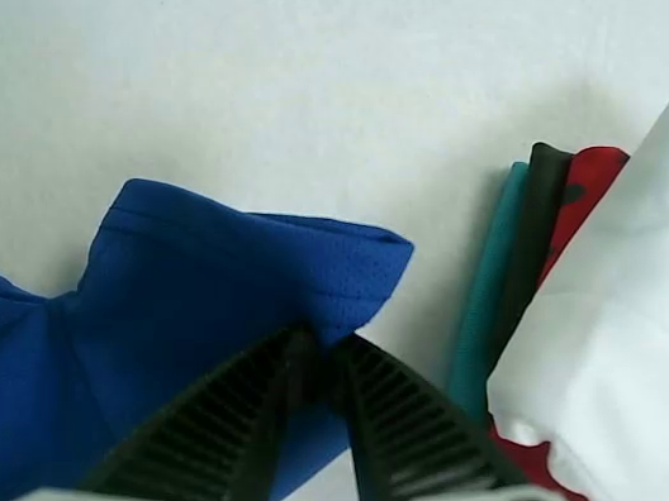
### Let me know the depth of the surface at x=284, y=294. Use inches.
About 5.4 in.

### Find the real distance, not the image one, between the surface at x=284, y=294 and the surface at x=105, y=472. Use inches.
I'd say 2.4 in.

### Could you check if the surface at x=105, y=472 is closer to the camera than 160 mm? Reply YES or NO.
YES

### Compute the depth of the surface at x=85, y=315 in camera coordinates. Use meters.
Roughly 0.178 m.

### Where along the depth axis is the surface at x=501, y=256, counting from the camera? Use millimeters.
Depth: 204 mm.

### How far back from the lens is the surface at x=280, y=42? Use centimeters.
It's about 22.5 cm away.

